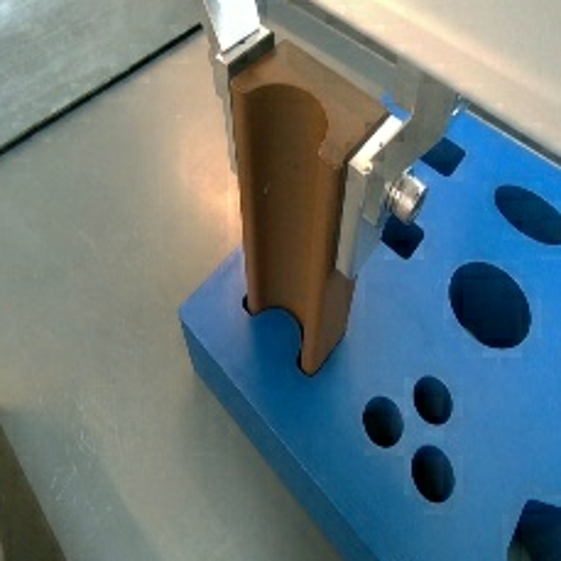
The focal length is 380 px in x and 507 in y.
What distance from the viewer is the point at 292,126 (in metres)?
0.130

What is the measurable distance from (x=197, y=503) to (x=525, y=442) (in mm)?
164

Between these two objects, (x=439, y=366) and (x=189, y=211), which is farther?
(x=189, y=211)

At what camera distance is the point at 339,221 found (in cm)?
12.2

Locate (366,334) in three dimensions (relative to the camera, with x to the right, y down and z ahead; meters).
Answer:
(0.044, 0.021, 0.197)

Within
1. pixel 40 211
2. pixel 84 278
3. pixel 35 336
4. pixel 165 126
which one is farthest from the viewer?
pixel 165 126

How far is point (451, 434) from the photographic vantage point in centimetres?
17.4

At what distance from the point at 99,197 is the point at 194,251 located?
0.301ft

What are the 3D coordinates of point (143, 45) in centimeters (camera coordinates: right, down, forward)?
(-13.9, -17.9, 38.4)

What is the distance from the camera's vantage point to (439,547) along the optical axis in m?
0.154

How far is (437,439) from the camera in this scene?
0.567ft

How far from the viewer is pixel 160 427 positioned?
8.84 inches

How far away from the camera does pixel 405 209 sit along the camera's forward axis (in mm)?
110

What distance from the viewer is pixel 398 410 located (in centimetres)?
18.0

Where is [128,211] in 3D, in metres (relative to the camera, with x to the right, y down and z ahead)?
(-0.119, -0.040, 0.299)

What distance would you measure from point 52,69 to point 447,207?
1.143 feet

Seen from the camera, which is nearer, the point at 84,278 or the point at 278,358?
the point at 278,358

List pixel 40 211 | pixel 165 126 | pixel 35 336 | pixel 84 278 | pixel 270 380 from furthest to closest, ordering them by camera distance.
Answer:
pixel 165 126, pixel 40 211, pixel 84 278, pixel 35 336, pixel 270 380

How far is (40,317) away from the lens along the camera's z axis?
0.256 metres

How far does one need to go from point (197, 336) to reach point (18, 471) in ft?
0.393

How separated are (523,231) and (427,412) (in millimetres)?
133

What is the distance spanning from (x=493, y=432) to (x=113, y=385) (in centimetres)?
21.1

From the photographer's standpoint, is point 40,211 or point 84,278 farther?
point 40,211
